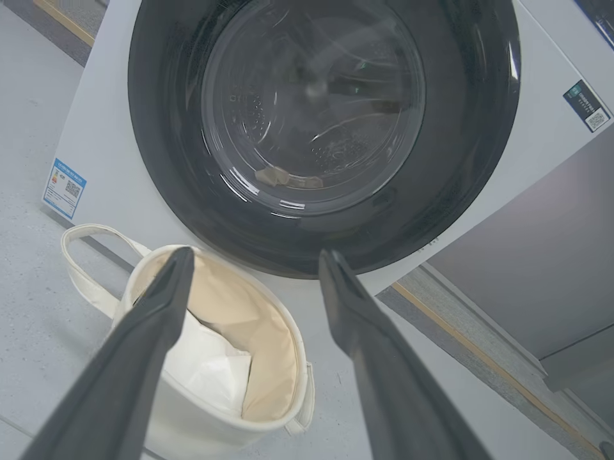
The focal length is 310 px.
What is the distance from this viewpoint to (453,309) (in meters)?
1.504

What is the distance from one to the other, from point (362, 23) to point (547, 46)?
8.31 inches

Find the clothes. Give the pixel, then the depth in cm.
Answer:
[285, 179], 51.8 cm

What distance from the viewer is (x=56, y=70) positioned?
3.046 feet

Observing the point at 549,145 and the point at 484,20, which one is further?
the point at 549,145

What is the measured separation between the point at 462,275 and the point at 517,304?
0.322 metres

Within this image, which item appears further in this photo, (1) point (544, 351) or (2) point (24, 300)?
(1) point (544, 351)

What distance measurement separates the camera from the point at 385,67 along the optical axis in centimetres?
40.7

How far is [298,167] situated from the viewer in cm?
50.9

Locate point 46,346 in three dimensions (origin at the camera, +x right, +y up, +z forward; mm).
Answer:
(-406, -185, 441)

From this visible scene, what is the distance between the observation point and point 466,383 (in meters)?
1.320

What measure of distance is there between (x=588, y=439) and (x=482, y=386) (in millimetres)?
793

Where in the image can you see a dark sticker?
[589, 106]

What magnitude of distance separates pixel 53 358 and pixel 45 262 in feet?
0.601

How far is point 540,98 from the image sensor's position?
1.315 ft

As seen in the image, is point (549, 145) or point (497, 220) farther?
point (497, 220)

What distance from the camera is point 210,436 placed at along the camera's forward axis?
383 mm

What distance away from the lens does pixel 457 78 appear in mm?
373

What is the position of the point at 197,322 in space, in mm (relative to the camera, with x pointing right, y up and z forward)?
(-204, -174, 571)
